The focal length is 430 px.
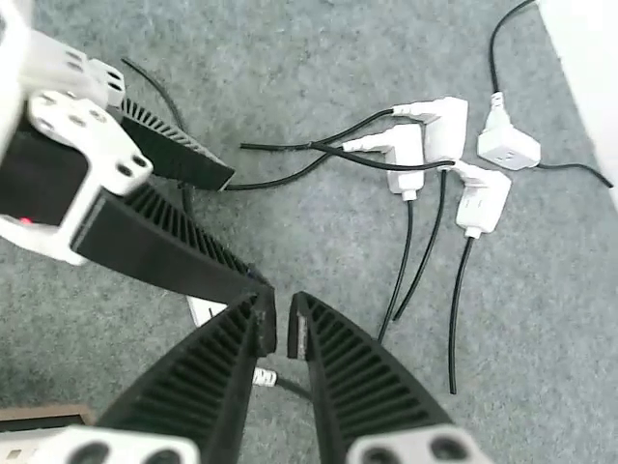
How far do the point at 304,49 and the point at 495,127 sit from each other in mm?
177

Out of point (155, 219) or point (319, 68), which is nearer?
point (155, 219)

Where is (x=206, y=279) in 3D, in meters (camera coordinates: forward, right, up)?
(0.143, -0.037, -0.016)

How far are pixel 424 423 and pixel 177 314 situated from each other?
0.233m

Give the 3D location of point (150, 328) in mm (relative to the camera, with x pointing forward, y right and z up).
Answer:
(277, -106, -61)

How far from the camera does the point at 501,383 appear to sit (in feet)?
1.269

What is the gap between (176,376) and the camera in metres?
0.091

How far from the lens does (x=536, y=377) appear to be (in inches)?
15.90

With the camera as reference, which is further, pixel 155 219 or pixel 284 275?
pixel 284 275

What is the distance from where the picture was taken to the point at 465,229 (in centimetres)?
37.1

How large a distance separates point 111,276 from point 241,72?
16.5 cm

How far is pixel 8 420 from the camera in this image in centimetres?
24.7

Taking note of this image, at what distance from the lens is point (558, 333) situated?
418 mm

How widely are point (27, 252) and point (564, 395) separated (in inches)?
18.09

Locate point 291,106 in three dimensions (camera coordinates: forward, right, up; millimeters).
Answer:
(325, -20, 94)

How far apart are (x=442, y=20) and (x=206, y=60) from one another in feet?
0.715

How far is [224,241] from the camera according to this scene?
0.983 ft

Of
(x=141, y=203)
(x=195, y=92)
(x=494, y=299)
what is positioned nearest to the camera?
(x=141, y=203)

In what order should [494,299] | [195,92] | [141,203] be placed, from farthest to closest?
[494,299]
[195,92]
[141,203]

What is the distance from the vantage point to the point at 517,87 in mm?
418

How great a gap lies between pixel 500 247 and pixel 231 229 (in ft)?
0.809

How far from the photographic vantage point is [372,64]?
355mm

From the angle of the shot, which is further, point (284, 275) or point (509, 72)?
point (509, 72)
